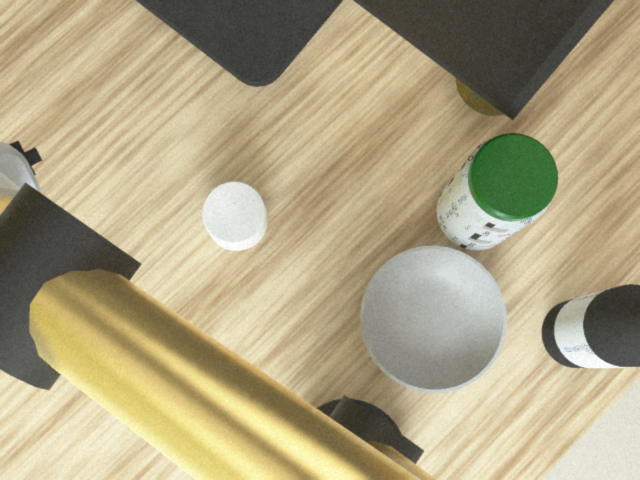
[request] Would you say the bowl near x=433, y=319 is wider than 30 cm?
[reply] no
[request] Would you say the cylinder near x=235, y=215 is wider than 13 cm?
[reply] no
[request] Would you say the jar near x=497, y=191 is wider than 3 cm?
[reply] yes
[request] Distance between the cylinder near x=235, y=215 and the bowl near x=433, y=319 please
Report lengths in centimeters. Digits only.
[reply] 19.5
